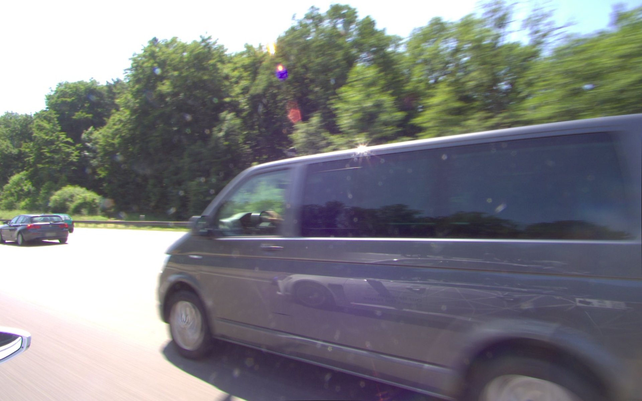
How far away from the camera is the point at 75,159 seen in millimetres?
57212

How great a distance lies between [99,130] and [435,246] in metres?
79.2

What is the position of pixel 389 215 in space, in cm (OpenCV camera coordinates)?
(46, 6, 223)

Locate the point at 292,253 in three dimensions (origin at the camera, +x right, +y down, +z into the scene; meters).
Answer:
(-0.22, 0.34, 2.49)

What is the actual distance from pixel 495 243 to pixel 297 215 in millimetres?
1445

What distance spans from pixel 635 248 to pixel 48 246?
1846 cm

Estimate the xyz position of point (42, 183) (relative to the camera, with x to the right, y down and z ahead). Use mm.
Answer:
(-48227, -3821, 56862)

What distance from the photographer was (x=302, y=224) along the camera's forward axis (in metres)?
2.68

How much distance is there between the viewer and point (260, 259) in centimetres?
273

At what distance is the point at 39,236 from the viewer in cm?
1436

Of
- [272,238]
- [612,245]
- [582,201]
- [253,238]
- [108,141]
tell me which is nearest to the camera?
[612,245]

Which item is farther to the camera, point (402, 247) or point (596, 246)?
point (402, 247)

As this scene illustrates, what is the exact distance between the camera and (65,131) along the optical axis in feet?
222

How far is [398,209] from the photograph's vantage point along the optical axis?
7.44 feet

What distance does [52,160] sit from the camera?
57.1 m

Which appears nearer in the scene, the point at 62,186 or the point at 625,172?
the point at 625,172

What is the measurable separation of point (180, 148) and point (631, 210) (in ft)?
164

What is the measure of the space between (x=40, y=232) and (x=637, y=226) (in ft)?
61.7

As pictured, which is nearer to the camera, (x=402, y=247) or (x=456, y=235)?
(x=456, y=235)

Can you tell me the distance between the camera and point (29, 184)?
60.6 m

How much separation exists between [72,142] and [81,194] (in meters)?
24.2

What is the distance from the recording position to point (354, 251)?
90.3 inches

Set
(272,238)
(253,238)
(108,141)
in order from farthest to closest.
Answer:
(108,141), (253,238), (272,238)
